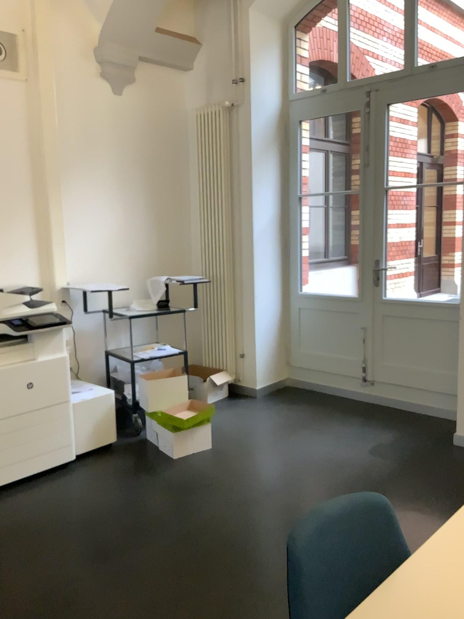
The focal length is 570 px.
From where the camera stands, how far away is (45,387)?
359 cm

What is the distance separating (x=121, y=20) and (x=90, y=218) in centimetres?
157

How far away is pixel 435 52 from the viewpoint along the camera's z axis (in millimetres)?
4281

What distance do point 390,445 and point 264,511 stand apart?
128 cm

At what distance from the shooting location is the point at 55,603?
2373 millimetres

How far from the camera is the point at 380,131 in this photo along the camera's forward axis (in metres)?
4.54

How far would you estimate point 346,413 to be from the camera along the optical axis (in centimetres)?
464

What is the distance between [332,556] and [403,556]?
28 cm

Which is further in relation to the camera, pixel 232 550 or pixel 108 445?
pixel 108 445

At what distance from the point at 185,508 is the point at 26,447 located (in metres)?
1.13

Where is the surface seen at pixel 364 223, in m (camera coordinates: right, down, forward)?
(1.11, -0.72, 4.72)

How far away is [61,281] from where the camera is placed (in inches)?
176

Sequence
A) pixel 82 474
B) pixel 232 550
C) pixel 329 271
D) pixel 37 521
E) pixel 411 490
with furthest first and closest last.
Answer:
pixel 329 271 > pixel 82 474 > pixel 411 490 > pixel 37 521 > pixel 232 550

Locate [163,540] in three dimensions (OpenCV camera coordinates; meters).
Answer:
(-0.34, 1.14, 2.82)

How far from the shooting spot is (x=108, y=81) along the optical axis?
4.66 m

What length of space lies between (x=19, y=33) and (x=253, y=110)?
6.44ft

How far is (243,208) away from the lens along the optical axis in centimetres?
491

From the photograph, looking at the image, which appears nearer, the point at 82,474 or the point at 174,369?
the point at 82,474

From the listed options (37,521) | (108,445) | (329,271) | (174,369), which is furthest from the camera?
(329,271)

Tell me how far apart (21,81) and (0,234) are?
114 cm

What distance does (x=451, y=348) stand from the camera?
4.37 metres

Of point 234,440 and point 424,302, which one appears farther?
point 424,302

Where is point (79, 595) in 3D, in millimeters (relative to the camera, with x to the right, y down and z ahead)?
(-646, 1211, 2417)
